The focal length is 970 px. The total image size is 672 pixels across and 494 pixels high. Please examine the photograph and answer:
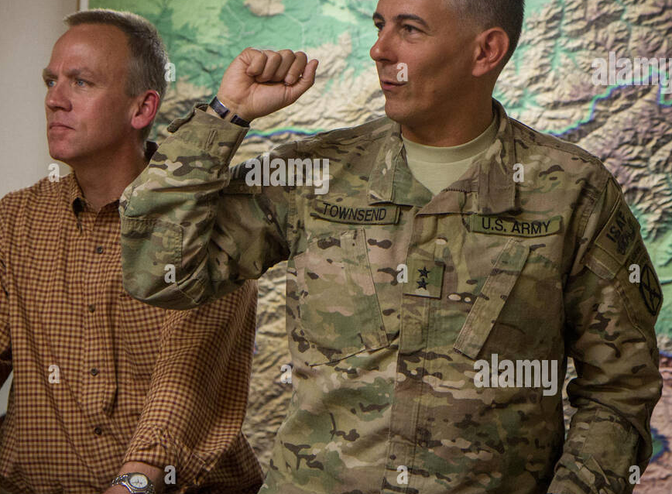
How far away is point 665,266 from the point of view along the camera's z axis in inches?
109

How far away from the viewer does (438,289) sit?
1.46m

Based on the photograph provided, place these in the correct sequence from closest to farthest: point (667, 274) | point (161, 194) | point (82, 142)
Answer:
point (161, 194), point (82, 142), point (667, 274)

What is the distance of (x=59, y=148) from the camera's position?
1734 mm

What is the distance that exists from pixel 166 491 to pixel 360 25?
1676mm

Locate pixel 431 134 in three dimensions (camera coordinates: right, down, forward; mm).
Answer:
(152, -179, 1538)

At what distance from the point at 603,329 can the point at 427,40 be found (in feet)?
1.68

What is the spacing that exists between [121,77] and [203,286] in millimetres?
554

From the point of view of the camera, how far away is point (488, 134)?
5.09 feet

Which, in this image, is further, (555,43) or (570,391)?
(555,43)

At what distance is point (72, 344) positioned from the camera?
176cm

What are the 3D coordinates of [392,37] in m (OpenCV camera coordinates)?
(0.09, -0.32, 1.48)

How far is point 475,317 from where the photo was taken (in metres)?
1.45

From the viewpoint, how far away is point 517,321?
4.76ft

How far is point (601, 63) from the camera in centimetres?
278

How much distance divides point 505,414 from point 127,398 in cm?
69

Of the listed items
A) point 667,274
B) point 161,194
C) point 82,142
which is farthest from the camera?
point 667,274

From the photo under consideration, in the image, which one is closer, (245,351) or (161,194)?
(161,194)

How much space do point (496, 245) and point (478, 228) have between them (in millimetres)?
38

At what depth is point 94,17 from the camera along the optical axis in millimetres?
1826

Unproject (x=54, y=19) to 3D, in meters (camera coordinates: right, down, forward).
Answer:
(-0.88, -0.71, 2.96)

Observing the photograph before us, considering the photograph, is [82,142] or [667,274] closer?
[82,142]

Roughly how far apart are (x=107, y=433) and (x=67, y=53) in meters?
0.70
